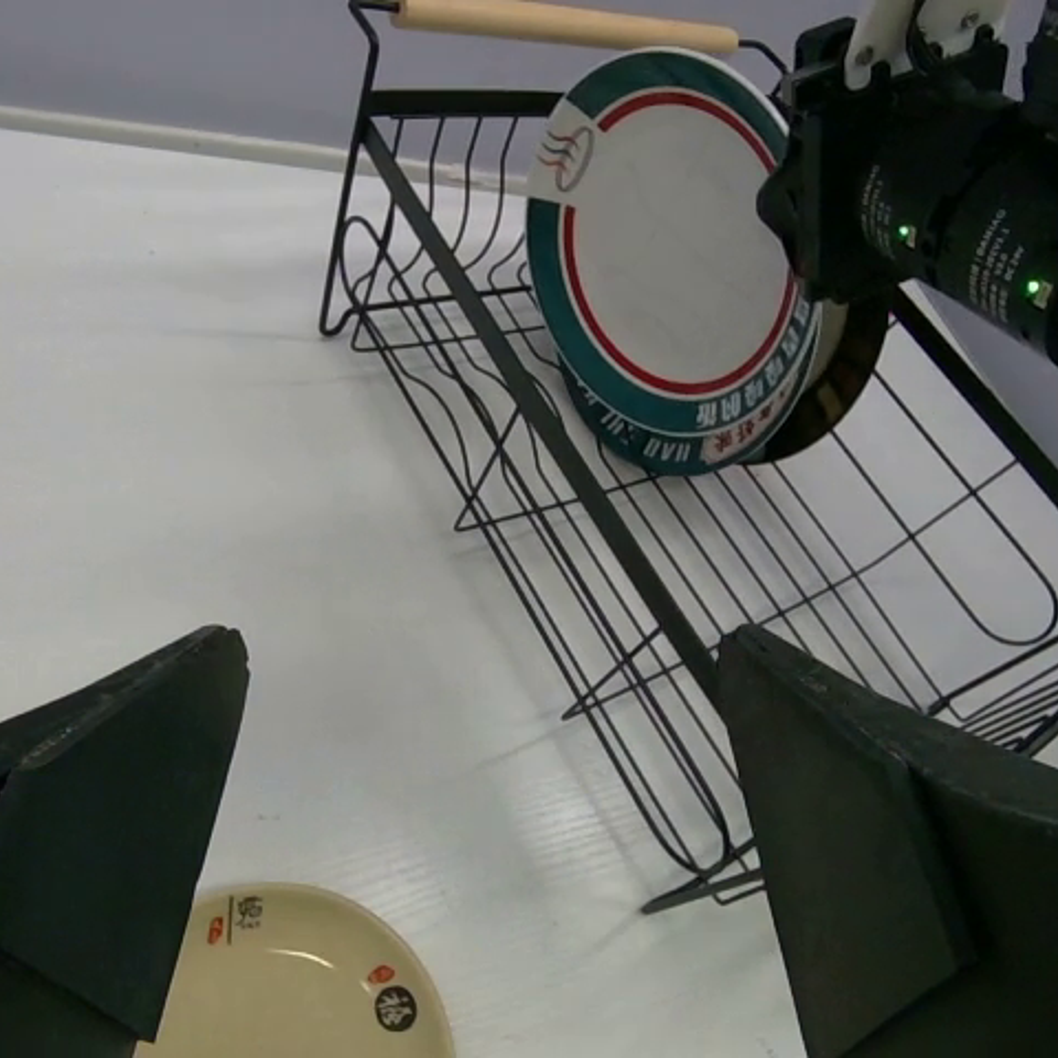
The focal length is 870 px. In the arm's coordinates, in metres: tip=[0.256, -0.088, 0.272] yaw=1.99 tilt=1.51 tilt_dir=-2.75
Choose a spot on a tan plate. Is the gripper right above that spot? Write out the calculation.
Tan plate: pixel (292, 970)
Spot straight below the gripper: (274, 928)
Gap right in the picture ≈ 0.010 m
Gap up in the picture ≈ -0.014 m
Picture right, in the arm's axes = (cos(yaw), sin(yaw)) = (cos(1.99), sin(1.99)) = (-0.407, 0.913)
Picture up, in the arm's axes = (-sin(yaw), cos(yaw)) = (-0.913, -0.407)
Move = gap right × picture right + gap up × picture up = 0.010 × (-0.407, 0.913) + (-0.014) × (-0.913, -0.407) = (0.009, 0.015) m
Target = tip + move = (0.256, -0.088) + (0.009, 0.015) = (0.265, -0.073) m
Length of the move = √(0.009² + 0.015²) = 0.017 m
Lined up (within 0.02 m)? 0.017 < 0.02, so yes
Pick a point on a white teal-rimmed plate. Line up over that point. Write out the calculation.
White teal-rimmed plate: pixel (677, 314)
Spot straight below the gripper: (274, 928)
Gap right in the picture ≈ 0.165 m
Gap up in the picture ≈ 0.322 m
Picture right, in the arm's axes = (cos(yaw), sin(yaw)) = (cos(1.99), sin(1.99)) = (-0.407, 0.913)
Picture up, in the arm's axes = (-sin(yaw), cos(yaw)) = (-0.913, -0.407)
Move = gap right × picture right + gap up × picture up = 0.165 × (-0.407, 0.913) + 0.322 × (-0.913, -0.407) = (-0.361, 0.020) m
Target = tip + move = (0.256, -0.088) + (-0.361, 0.020) = (-0.105, -0.068) m
Length of the move = √((-0.361)² + 0.020²) = 0.362 m
Lined up before moving (within 0.02 m)? 0.362 ≥ 0.02, so no
